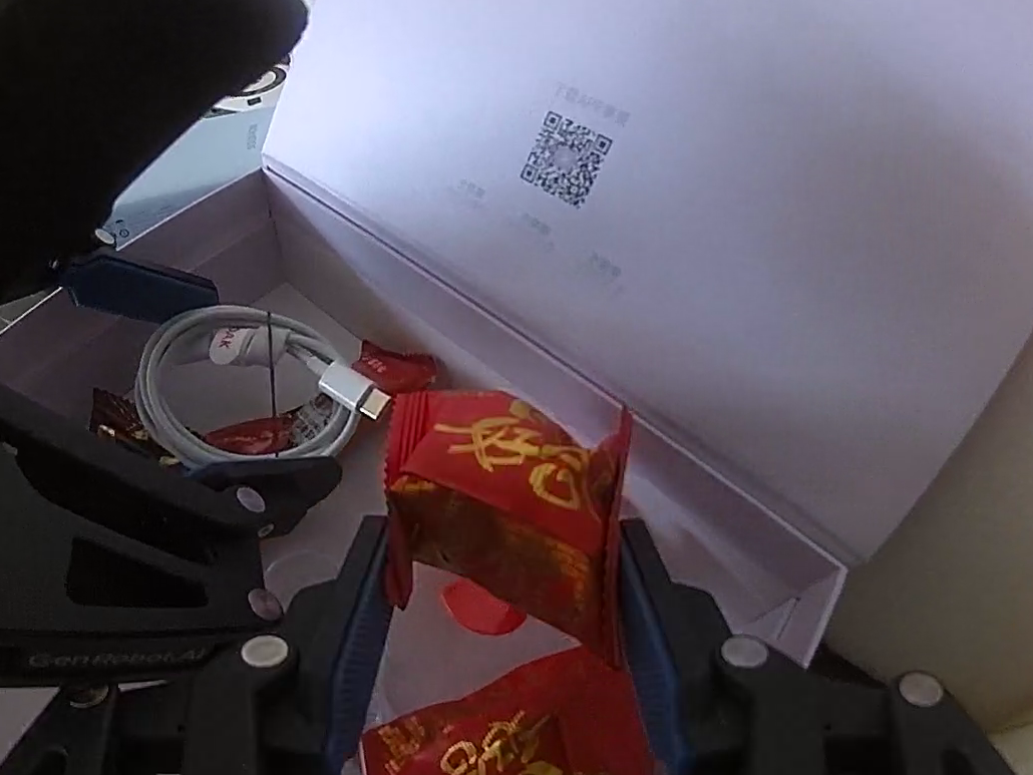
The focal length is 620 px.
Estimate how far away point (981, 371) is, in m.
0.099
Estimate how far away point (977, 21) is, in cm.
8.3
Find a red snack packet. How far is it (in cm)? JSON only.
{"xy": [494, 498], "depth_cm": 9.6}
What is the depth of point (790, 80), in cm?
11.0
